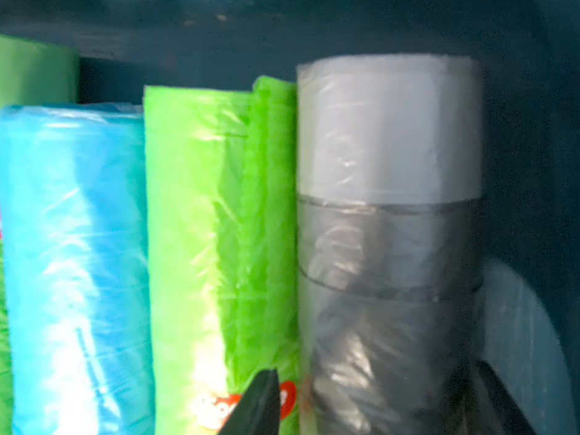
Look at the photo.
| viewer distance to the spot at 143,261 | 4.4 inches |
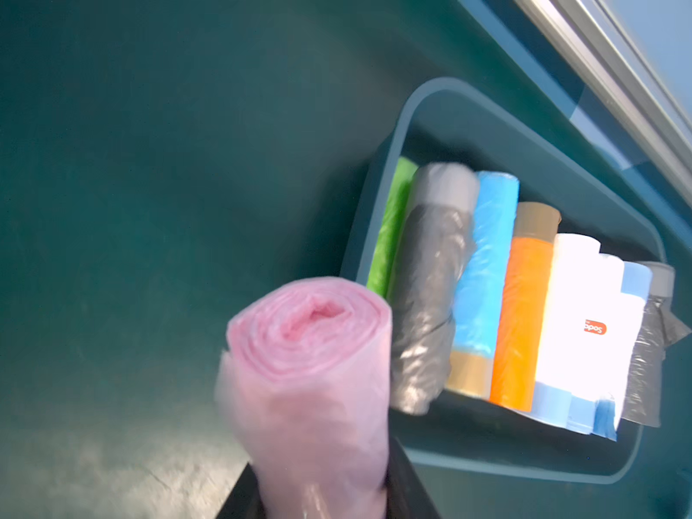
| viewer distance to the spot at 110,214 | 7.1 inches |
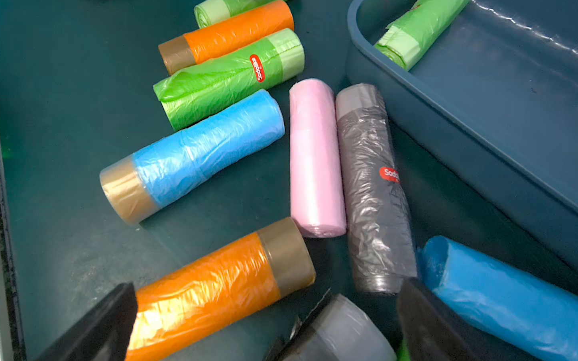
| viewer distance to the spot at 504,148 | 7.8 inches |
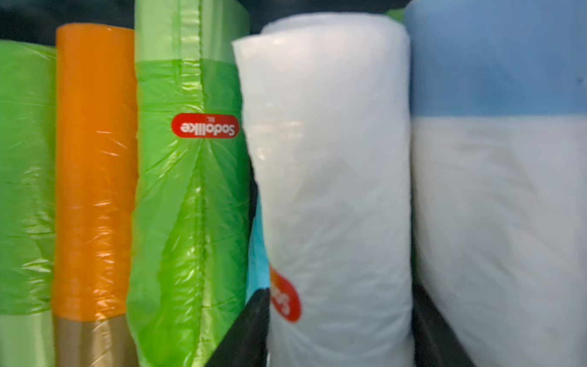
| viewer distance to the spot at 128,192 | 5.2 inches |
